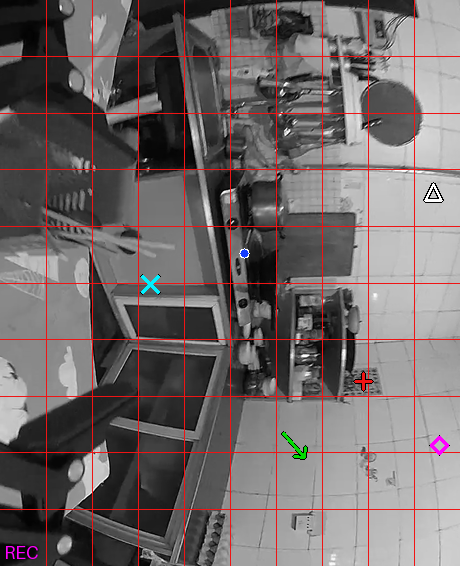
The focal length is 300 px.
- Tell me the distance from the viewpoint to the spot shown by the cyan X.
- 1.49 meters
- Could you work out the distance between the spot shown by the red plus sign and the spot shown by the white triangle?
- 1.33 meters
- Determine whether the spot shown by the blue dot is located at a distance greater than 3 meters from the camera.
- no
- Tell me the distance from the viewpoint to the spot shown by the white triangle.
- 1.42 meters
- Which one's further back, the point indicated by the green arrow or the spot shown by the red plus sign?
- the spot shown by the red plus sign
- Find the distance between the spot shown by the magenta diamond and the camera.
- 1.31 meters
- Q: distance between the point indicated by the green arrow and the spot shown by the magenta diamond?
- 0.90 meters
